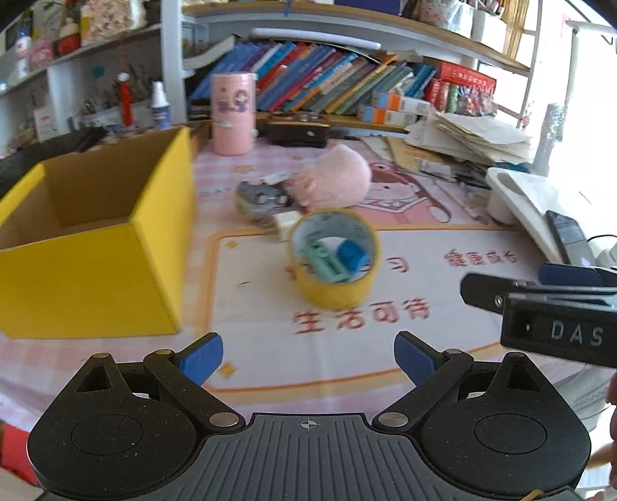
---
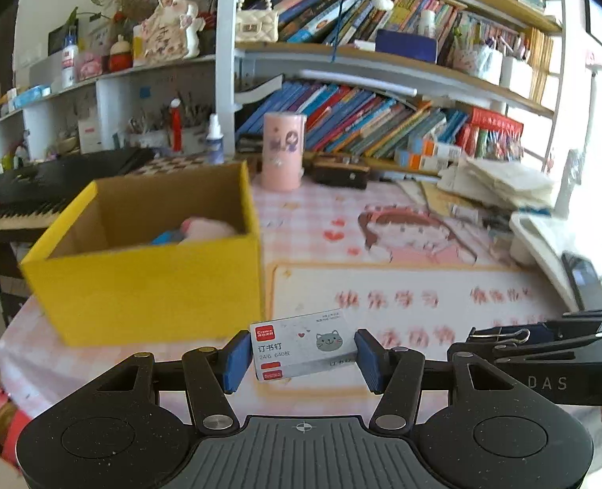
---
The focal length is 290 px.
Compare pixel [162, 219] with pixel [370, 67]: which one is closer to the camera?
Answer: pixel [162, 219]
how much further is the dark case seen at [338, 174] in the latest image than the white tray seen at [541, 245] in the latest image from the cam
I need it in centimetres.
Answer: 26.3 centimetres
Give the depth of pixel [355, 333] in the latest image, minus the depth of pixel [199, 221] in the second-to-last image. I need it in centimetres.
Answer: -21.4 centimetres
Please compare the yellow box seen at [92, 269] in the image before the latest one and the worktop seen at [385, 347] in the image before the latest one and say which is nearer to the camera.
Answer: the yellow box
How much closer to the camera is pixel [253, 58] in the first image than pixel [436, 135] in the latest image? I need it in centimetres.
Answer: 18.4 centimetres
